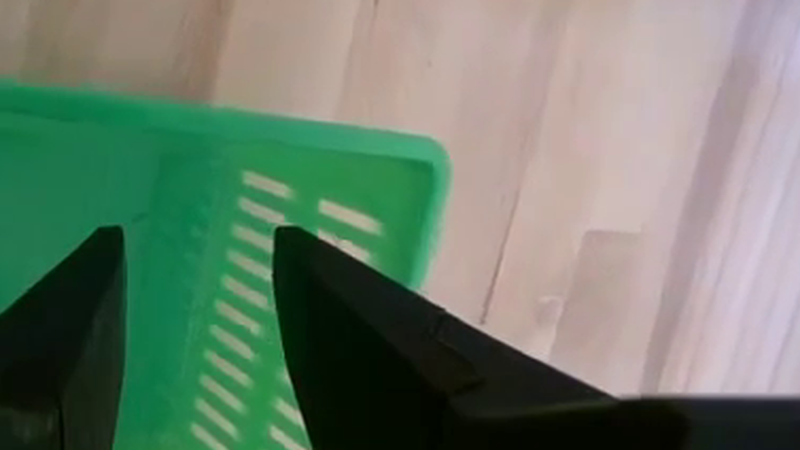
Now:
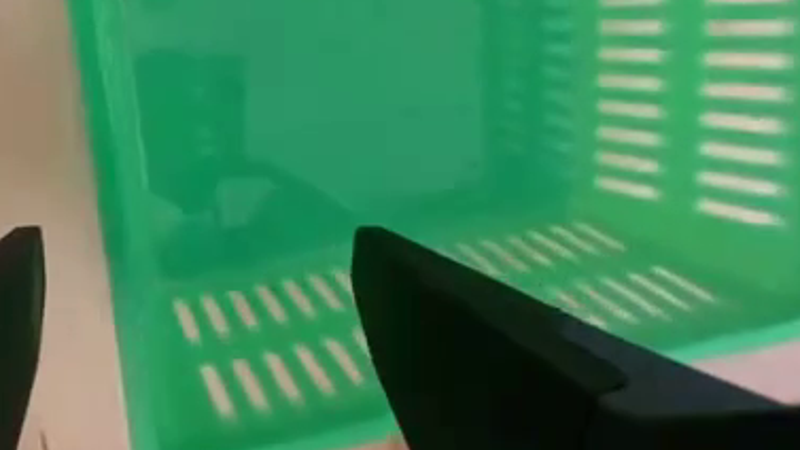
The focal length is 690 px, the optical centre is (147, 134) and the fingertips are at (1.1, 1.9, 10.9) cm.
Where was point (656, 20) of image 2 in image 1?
[264, 296]
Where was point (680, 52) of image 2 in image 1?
[271, 333]
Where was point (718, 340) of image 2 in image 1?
out of view
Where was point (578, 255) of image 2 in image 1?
out of view
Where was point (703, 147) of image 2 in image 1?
[270, 428]
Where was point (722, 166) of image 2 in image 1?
out of view
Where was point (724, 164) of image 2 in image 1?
out of view
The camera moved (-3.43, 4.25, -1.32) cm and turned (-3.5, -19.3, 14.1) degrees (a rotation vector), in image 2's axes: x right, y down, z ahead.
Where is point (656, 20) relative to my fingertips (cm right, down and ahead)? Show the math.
Match in image 1: (264, 296)
Lens distortion: small
Without the rotation = (264, 296) rotated by (3.5, 19.3, -14.1) degrees = (560, 203)
Disparity in y = 203 - 20 = 183 px
Pixels from centre = 203 - 134 = 69 px
Depth = (focal length · move down - pixels from centre · move ahead) / disparity = (690 · 4.25 - 69 · (-1.32)) / 183 = (2932.5 - (-91.08)) / 183 = 3023.58 / 183 = 16.5 cm
Right of the camera ≈ 12.4 cm
Down from the camera ≈ -2.8 cm
From the fingertips = (right, down, depth) - fingertips = (12.4, -2.8, 16.5) - (1.1, 1.9, 10.9) = (11.3, -4.7, 5.6) cm
Between the fingers? no
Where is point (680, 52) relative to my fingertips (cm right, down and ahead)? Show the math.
Match in image 1: (271, 333)
Lens distortion: small
Without the rotation = (271, 333) rotated by (3.5, 19.3, -14.1) degrees = (579, 241)
Disparity in y = 241 - 52 = 189 px
Pixels from centre = 241 - 134 = 107 px
Depth = (focal length · move down - pixels from centre · move ahead) / disparity = (690 · 4.25 - 107 · (-1.32)) / 189 = (2932.5 - (-141.24)) / 189 = 3073.74 / 189 = 16.3 cm
Right of the camera ≈ 12.8 cm
Down from the camera ≈ -2.0 cm
From the fingertips = (right, down, depth) - fingertips = (12.8, -2.0, 16.3) - (1.1, 1.9, 10.9) = (11.7, -3.9, 5.4) cm
Between the fingers? no
